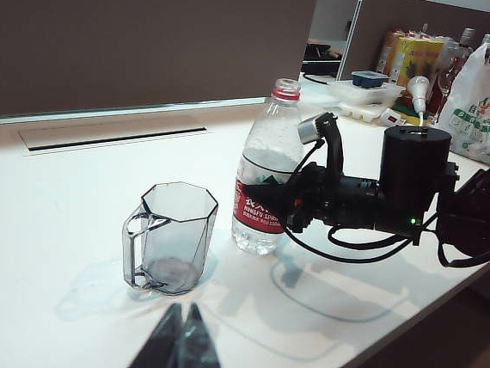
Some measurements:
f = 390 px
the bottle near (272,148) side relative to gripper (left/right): right
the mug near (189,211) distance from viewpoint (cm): 45.6
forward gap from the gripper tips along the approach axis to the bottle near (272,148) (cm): 34.7
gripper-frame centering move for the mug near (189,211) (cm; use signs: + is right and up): -3.2, -19.1
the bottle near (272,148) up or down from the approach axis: down
